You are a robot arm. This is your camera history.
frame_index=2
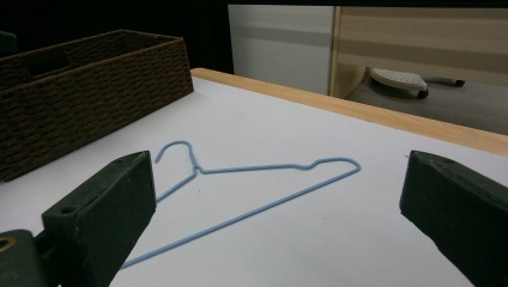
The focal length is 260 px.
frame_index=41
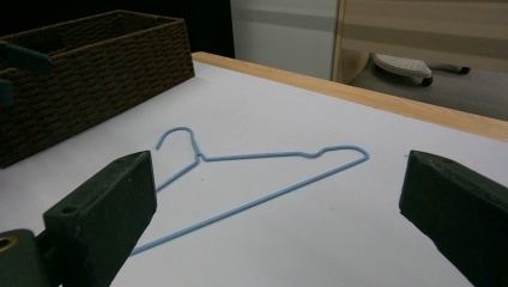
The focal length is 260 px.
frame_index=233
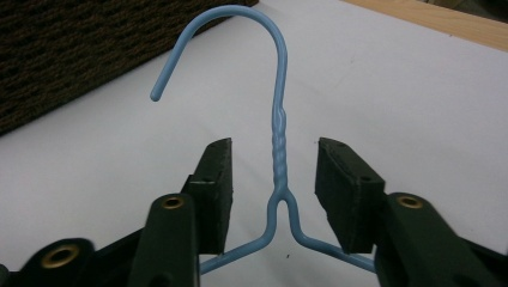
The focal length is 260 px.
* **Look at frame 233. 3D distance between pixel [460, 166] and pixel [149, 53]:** 0.30 meters
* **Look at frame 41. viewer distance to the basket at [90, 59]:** 0.41 meters
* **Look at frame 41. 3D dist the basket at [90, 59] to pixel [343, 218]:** 0.43 meters
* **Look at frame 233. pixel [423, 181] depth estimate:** 0.17 meters
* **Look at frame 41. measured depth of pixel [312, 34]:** 1.46 meters
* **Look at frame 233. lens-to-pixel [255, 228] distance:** 0.16 meters
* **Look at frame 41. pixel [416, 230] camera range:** 0.24 meters
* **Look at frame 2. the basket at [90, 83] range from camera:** 0.42 meters
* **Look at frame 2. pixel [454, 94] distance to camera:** 1.65 meters
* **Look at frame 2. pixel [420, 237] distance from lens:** 0.25 meters
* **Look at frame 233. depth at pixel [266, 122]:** 0.22 meters
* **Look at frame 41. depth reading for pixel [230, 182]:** 0.32 meters
